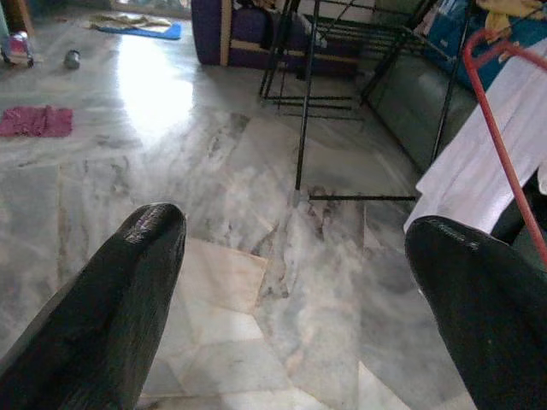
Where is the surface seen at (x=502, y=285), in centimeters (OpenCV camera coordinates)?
(4.3, 1.6, 6.6)

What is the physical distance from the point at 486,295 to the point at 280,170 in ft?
4.471

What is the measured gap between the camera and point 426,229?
92 millimetres

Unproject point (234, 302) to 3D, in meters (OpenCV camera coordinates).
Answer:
(-0.114, 0.269, 0.941)

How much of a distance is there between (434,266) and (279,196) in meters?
1.212

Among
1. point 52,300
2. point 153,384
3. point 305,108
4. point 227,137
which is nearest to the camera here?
point 52,300

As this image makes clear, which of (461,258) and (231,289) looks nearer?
(461,258)

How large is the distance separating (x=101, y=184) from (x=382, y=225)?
39.55 inches

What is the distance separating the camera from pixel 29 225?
100.8cm

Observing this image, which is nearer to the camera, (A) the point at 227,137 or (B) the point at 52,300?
(B) the point at 52,300

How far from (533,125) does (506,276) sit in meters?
0.840

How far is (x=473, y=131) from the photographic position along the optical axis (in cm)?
88.8

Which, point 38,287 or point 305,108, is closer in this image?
point 38,287

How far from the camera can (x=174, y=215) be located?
3.65 inches

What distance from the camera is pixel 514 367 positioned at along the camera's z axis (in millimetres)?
63

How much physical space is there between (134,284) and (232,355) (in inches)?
33.47

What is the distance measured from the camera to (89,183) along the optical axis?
46.47 inches

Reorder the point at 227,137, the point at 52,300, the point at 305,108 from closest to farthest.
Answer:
the point at 52,300
the point at 305,108
the point at 227,137

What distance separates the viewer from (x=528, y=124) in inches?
28.88

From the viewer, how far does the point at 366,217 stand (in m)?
1.297

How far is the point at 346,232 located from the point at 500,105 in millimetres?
604

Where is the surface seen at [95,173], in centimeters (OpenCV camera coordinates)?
(-63.8, -10.4, 121.9)

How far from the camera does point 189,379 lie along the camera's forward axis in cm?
78.1
